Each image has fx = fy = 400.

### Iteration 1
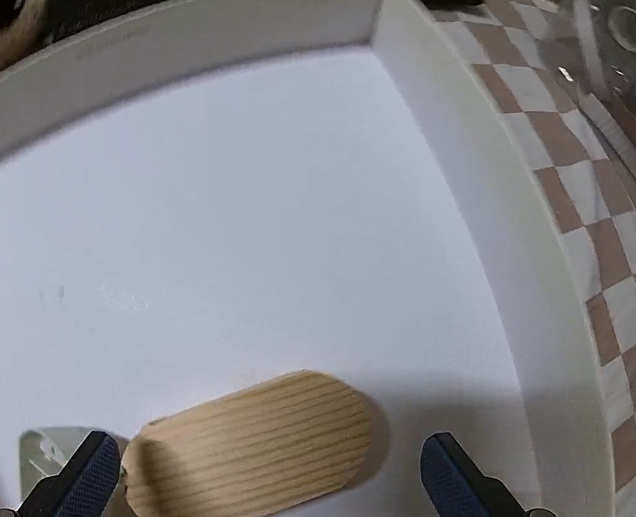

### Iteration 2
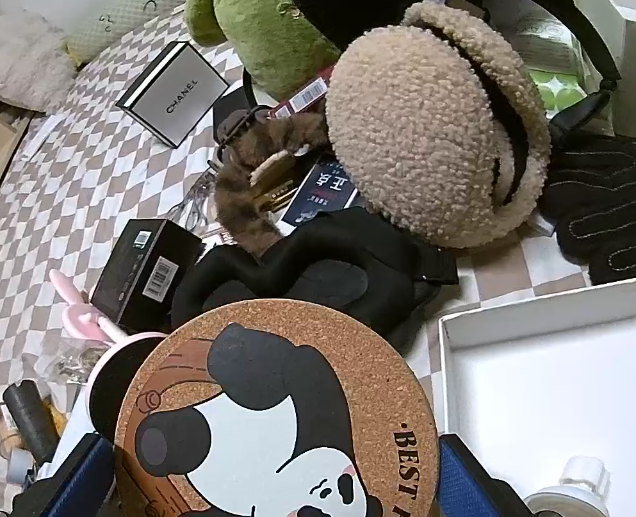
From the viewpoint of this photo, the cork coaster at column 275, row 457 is 93 mm away.
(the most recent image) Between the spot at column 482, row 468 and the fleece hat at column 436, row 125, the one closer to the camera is the spot at column 482, row 468.
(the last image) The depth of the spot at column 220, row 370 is 100 mm.
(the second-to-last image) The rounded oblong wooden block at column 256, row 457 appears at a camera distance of 117 mm.
